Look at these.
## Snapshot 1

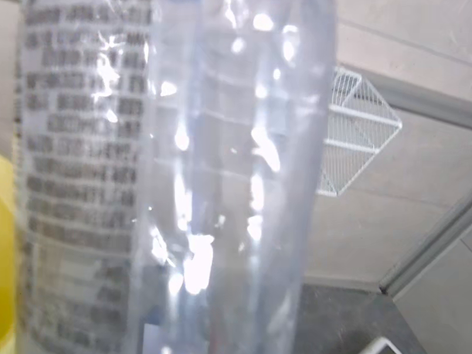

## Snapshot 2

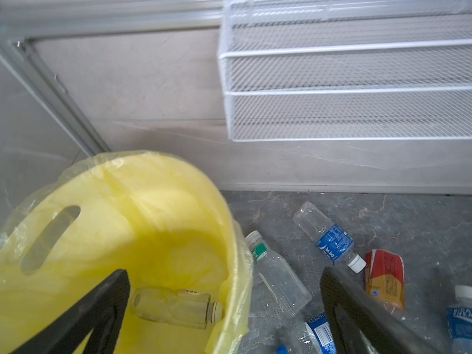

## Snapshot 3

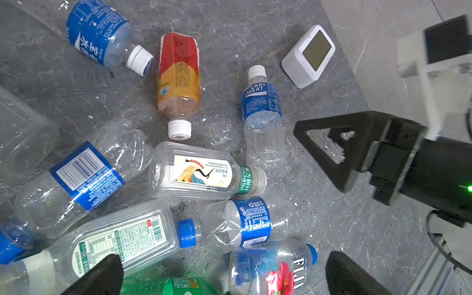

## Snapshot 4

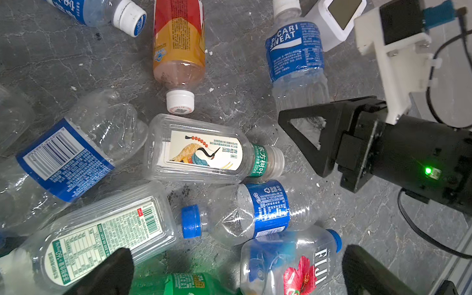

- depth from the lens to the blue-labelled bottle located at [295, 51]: 24.0 centimetres
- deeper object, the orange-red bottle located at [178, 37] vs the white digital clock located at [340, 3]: the white digital clock
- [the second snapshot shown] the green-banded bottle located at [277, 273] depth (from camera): 41.1 centimetres
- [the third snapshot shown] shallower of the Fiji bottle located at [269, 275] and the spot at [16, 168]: the spot at [16, 168]
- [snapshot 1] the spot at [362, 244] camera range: 94.5 centimetres
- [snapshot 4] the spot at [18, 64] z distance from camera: 21.5 centimetres
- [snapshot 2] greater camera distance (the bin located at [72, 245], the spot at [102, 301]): the bin located at [72, 245]
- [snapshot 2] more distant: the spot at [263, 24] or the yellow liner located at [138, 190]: the yellow liner located at [138, 190]
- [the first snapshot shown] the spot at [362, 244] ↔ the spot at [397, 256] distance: 11.8 centimetres
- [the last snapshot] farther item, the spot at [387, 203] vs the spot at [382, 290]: the spot at [387, 203]
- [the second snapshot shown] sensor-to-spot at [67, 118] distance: 38.9 centimetres
